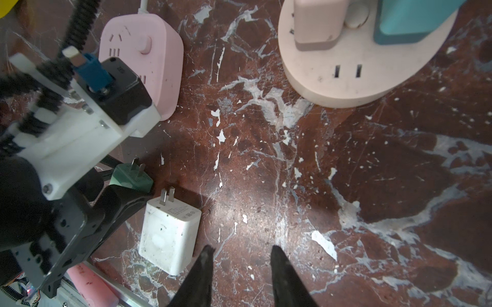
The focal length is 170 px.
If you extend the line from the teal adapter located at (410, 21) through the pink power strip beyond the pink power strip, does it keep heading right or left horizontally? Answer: Left.
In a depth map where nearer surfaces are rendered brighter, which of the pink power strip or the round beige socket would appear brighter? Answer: The round beige socket.
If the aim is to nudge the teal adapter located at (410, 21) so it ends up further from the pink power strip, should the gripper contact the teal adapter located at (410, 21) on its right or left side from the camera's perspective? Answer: Left.
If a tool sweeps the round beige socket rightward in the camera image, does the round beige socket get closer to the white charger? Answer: No.
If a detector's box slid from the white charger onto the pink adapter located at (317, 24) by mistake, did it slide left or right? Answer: Right.
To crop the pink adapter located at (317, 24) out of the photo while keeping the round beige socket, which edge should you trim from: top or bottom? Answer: Top.
